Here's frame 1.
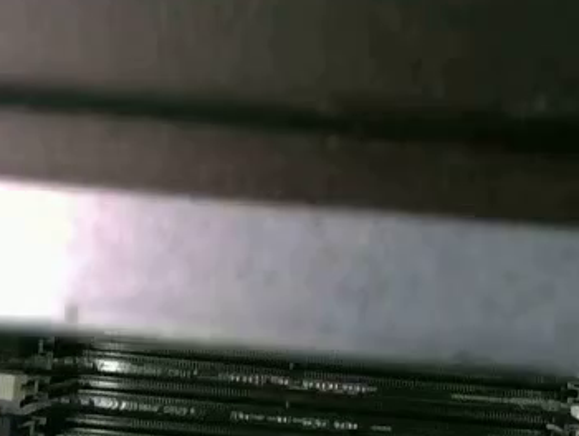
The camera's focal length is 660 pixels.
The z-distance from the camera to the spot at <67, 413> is 18.0 centimeters.
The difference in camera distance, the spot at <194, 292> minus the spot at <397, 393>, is -14.3 centimeters.
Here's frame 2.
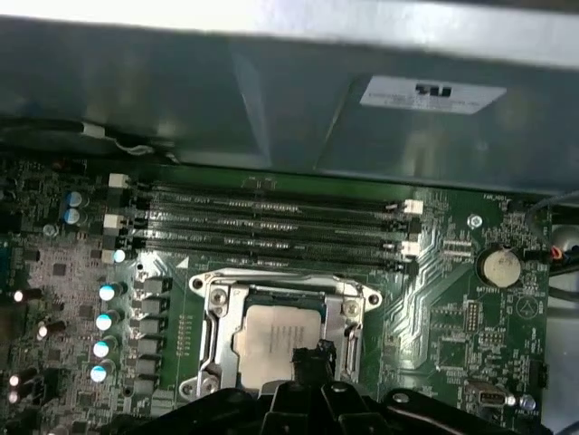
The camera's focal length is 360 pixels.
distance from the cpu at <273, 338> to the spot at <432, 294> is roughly 8.9 centimeters
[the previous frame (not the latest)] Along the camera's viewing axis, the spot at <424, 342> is 2.7 centimeters out.
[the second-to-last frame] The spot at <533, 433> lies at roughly 16.5 centimeters from the camera.
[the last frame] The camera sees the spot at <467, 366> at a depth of 19.3 centimeters.
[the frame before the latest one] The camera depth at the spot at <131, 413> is 17.9 centimeters.
